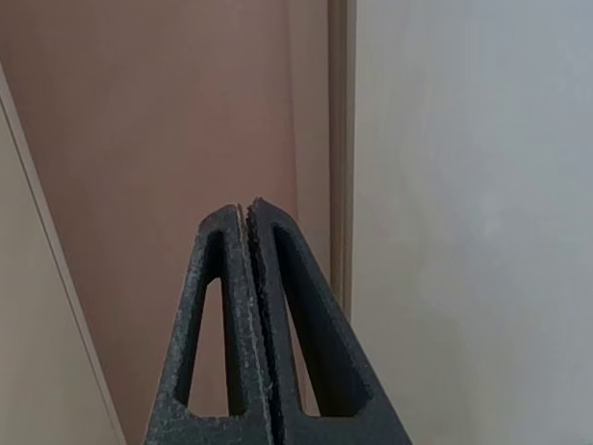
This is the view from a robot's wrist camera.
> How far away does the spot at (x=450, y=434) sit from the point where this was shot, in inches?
33.8 inches, roughly.
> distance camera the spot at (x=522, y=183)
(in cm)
It's about 63.4 centimeters away.
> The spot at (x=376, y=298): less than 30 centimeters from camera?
no
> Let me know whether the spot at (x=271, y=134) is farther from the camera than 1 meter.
no
